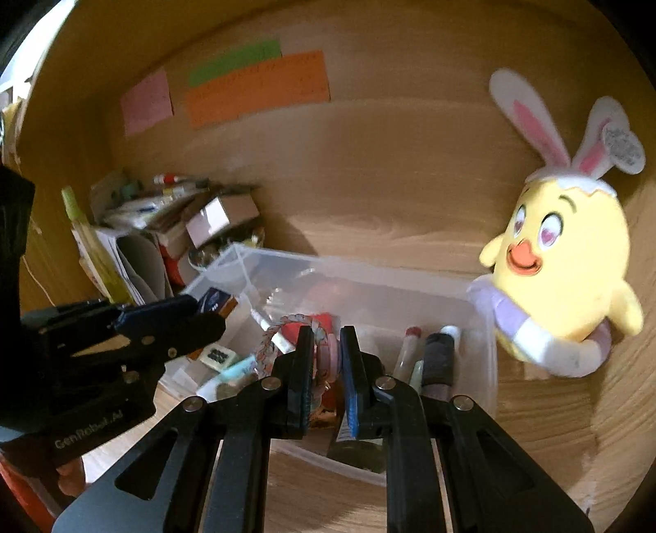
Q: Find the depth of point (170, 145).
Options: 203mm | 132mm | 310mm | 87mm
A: 310mm
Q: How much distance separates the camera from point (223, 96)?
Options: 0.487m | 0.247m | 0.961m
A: 0.247m
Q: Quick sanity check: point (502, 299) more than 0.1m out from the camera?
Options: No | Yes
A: Yes
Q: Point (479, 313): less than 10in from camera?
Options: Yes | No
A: Yes
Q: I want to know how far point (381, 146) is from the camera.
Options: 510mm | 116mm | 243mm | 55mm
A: 243mm
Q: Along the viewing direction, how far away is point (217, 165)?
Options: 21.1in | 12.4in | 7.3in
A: 12.4in
